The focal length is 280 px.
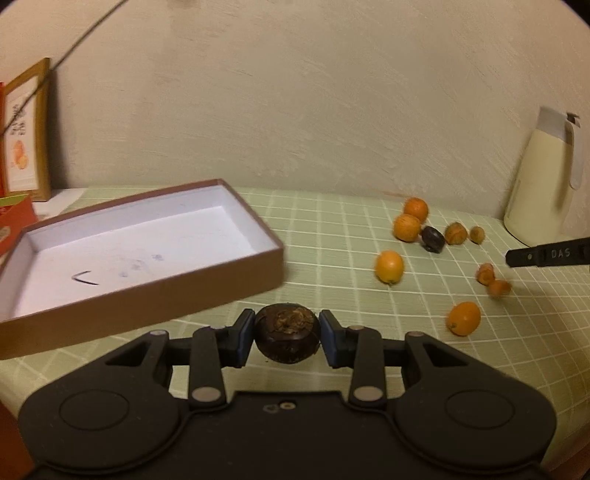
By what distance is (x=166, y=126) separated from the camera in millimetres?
449

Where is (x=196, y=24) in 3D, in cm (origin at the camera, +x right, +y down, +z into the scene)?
(-16.3, -39.9, 34.0)

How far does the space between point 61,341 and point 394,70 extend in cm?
57.5

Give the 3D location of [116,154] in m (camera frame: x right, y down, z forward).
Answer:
(-0.371, -0.207, 0.479)

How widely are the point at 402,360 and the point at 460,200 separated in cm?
51.5

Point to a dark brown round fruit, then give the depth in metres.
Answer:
[288, 345], 0.128 metres

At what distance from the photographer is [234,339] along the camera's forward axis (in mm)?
106

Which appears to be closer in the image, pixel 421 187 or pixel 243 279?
pixel 243 279

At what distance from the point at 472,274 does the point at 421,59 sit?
0.364 meters

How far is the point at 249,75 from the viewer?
1.299 feet

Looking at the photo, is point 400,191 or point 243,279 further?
point 400,191

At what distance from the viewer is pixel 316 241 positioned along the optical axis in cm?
34.6

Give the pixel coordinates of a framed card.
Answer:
(26,129)

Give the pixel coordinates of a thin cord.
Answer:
(77, 44)

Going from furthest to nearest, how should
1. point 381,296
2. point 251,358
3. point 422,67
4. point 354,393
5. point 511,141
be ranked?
point 511,141, point 422,67, point 381,296, point 251,358, point 354,393

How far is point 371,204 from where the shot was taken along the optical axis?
45.2 cm

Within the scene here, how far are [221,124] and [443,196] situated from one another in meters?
0.445

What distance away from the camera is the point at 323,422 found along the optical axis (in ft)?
0.172

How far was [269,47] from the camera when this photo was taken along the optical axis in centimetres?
36.7

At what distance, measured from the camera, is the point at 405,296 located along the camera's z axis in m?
0.265
